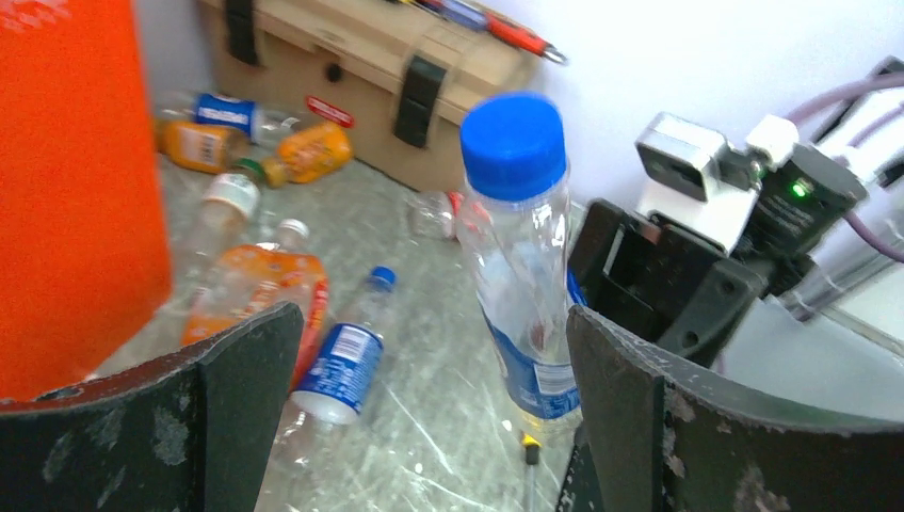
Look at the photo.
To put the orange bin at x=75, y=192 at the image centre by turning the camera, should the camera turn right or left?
left
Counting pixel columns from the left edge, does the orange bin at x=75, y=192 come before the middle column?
yes
